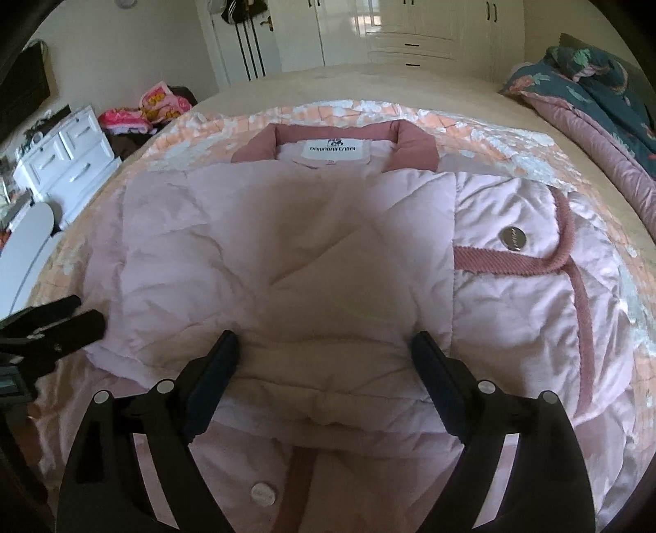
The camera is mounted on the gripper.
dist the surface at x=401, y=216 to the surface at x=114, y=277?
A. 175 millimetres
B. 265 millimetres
A

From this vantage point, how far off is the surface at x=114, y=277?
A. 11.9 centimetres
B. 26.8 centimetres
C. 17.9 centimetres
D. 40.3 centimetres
A

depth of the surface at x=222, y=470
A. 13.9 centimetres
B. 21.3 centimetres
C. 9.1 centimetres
C

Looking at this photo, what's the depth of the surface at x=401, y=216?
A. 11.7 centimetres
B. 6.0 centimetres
A

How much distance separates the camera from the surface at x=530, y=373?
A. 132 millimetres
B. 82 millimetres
B

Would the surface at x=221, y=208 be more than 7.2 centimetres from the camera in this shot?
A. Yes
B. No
A

